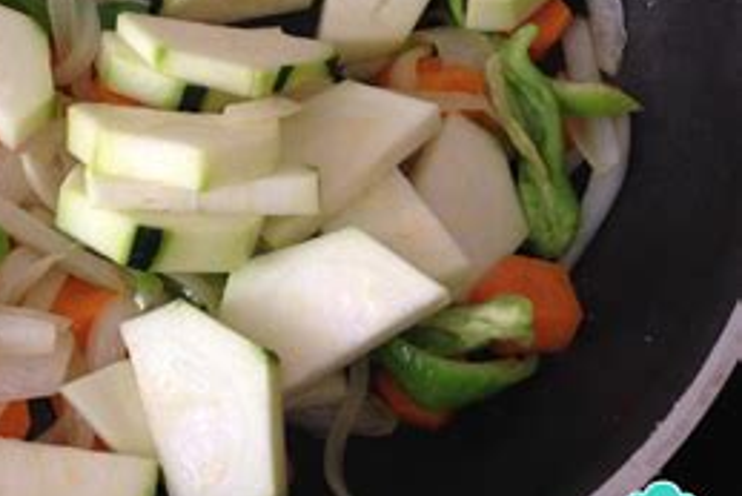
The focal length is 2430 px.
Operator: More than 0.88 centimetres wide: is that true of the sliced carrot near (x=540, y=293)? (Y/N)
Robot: Y
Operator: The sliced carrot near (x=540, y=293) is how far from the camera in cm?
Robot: about 49.9 centimetres
